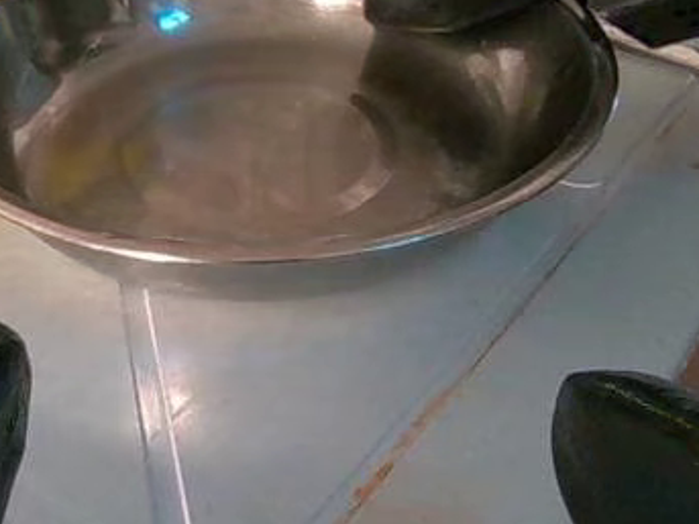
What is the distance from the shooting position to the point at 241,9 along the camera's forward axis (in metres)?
0.27

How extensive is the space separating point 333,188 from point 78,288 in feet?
0.24

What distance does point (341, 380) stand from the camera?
0.16 meters

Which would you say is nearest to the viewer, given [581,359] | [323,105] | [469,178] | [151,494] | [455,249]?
[151,494]

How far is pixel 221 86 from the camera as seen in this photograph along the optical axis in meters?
0.25

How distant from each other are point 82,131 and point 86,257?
0.07 meters

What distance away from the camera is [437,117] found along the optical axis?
242 millimetres

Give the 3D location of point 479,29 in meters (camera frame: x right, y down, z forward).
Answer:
(0.036, -0.065, 0.247)

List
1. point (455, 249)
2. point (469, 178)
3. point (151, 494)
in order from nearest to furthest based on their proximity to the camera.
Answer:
point (151, 494)
point (455, 249)
point (469, 178)

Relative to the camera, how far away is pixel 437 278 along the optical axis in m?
0.19

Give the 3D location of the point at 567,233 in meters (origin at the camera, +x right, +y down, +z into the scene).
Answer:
(0.050, -0.006, 0.202)

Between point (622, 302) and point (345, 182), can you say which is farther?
point (345, 182)

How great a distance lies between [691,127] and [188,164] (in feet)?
0.46

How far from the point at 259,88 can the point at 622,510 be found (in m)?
0.19

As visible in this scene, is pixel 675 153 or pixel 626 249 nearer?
pixel 626 249

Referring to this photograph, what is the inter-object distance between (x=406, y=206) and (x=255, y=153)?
4.5 cm

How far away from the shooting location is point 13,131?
0.719 feet

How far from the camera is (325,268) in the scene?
0.17m

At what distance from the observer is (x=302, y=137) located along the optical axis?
0.24 metres

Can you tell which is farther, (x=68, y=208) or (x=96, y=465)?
(x=68, y=208)

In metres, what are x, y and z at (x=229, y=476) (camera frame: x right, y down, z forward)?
(-0.021, 0.037, 0.138)

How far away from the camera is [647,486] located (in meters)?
0.09
